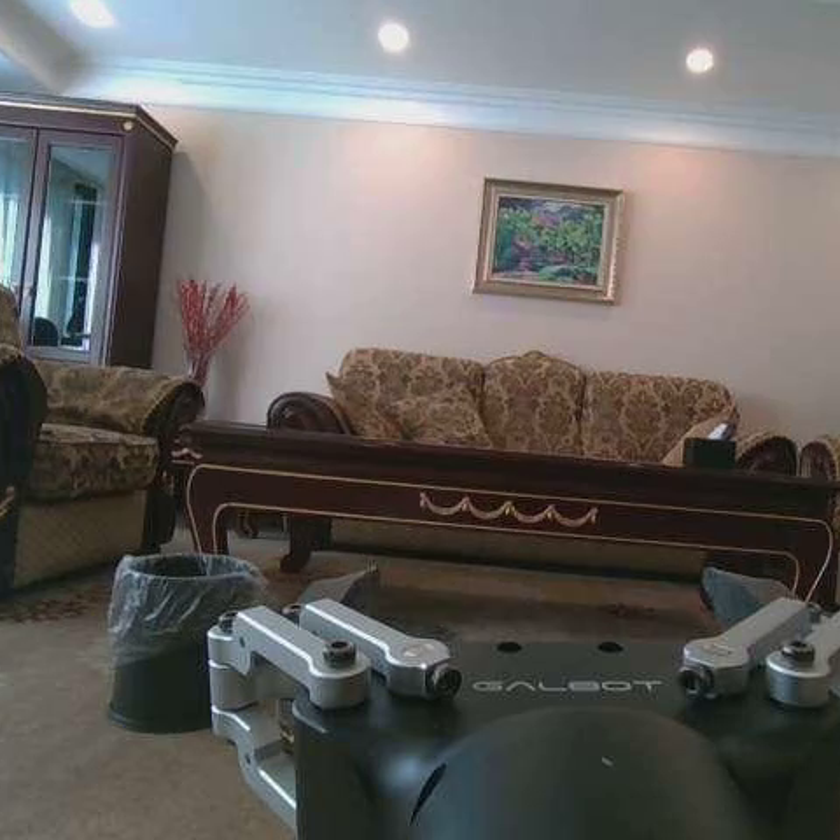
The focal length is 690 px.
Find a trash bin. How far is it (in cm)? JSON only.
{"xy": [172, 639], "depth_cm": 114.1}
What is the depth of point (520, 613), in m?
2.153
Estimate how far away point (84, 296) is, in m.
3.536
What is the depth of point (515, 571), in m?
2.855
